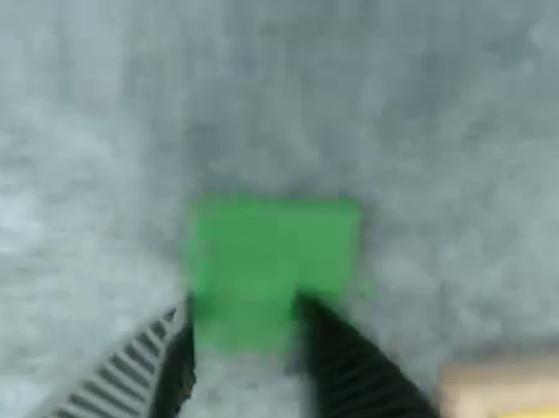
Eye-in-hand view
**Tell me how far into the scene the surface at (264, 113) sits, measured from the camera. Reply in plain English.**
It's roughly 0.112 m from the lens.

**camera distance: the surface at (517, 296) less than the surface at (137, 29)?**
no

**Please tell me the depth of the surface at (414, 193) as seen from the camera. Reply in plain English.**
Looks like 0.121 m.

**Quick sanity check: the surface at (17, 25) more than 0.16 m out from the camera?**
no

